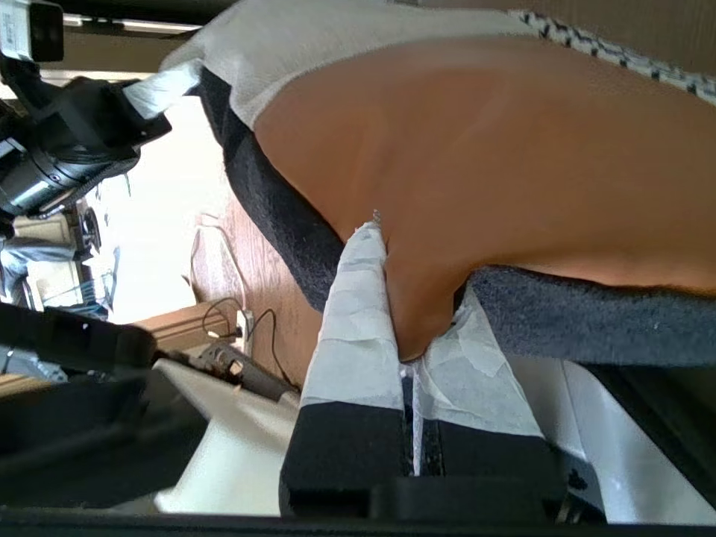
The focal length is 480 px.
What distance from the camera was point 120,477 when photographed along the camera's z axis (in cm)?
25.5

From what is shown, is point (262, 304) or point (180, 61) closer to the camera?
point (180, 61)

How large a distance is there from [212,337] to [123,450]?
4.329ft

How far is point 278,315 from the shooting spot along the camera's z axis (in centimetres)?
141.6

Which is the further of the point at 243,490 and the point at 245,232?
the point at 245,232

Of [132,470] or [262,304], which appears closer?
[132,470]

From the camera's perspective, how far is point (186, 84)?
350mm

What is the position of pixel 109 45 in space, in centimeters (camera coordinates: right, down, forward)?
(-31.2, -28.0, 59.5)

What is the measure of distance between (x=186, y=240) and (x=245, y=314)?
0.508 meters

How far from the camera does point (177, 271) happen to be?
2.025 metres

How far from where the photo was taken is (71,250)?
3.124 m

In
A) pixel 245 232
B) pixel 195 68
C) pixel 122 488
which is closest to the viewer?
pixel 122 488

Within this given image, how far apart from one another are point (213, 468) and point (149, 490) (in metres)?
0.035

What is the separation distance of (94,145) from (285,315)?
1.044 m

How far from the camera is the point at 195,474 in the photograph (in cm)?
27.4

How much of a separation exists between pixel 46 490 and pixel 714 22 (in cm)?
71.3

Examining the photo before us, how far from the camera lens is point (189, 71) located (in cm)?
34.5

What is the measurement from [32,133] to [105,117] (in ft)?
0.202

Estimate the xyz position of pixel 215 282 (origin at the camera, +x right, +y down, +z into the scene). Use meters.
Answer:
(-0.514, 0.051, 1.736)

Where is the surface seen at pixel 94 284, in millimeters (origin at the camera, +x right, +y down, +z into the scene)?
(-1808, 111, 3260)

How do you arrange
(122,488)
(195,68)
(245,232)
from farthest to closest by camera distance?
(245,232) > (195,68) > (122,488)

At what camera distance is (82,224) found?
10.284 ft

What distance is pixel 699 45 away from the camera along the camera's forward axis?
52.9 centimetres
